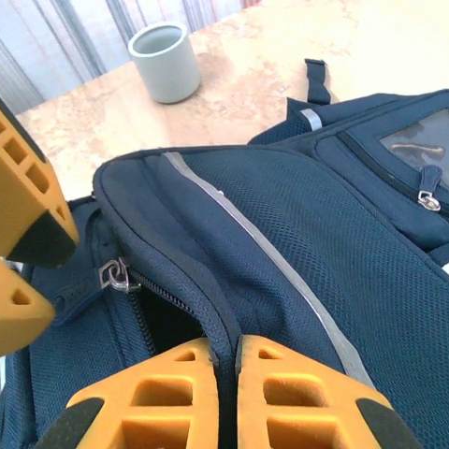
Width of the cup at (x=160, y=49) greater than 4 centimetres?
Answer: yes
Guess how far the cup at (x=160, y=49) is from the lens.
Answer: 0.469 metres from the camera.
